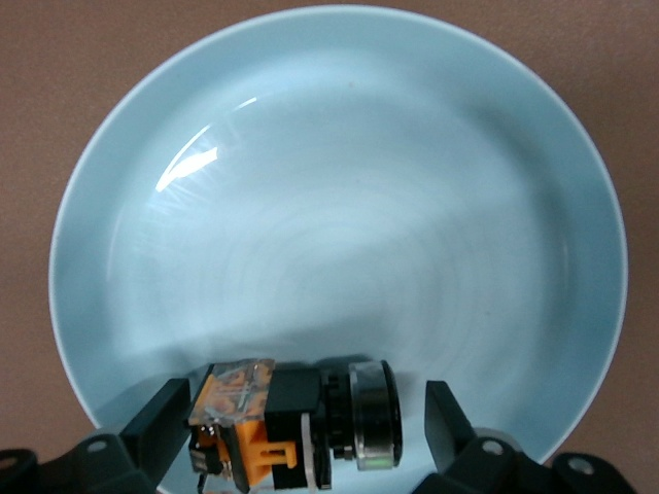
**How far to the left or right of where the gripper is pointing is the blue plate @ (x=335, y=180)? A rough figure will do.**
Right by 1 cm

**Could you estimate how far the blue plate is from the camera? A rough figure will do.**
14 cm

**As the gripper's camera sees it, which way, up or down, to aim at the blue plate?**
Up

